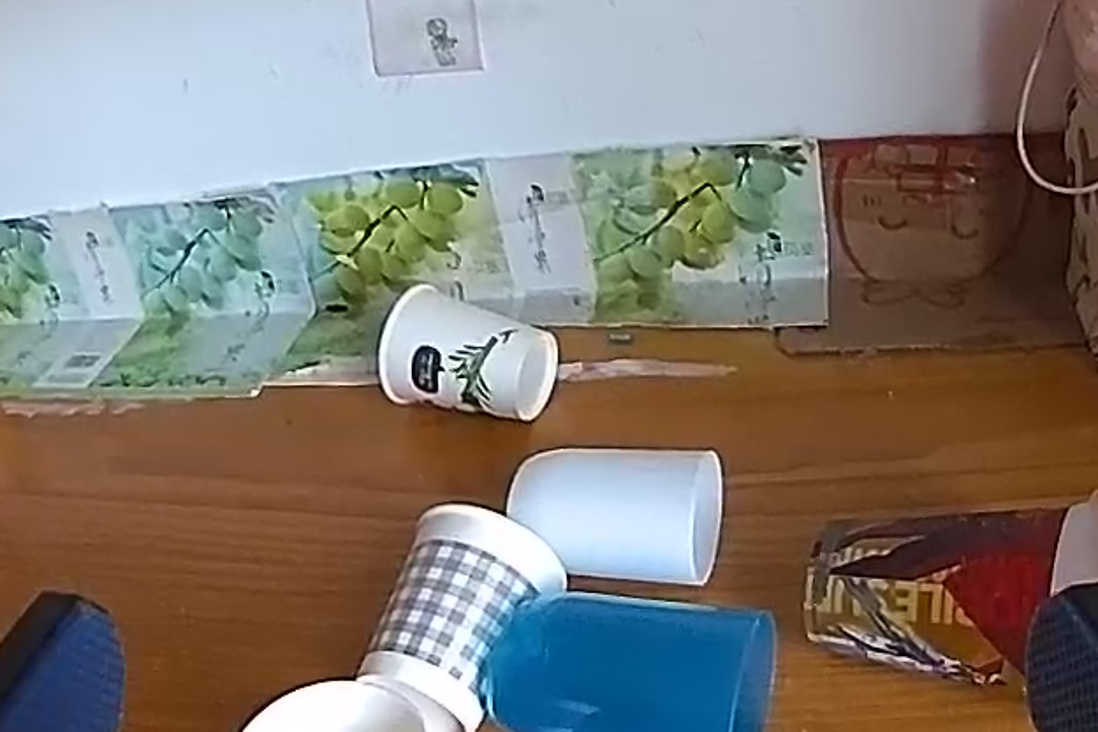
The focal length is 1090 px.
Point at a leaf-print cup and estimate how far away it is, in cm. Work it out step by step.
Position in the image: (468, 352)
Opposite edges: (379, 333), (552, 391)
Apparent size = √((552 − 379)² + (391 − 333)²) = 182 px
Real size ≈ 10.2 cm
Distance = focal length × real size ÷ apparent size = 1090 × 10.2 ÷ 182 = 61.1 cm
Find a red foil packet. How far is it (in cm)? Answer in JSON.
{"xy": [935, 590], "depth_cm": 37.1}
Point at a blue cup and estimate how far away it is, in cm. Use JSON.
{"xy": [630, 687], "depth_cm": 37.1}
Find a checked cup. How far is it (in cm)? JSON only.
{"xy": [454, 616], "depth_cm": 40.8}
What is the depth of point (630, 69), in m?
0.639
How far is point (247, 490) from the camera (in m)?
0.590
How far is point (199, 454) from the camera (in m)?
0.629
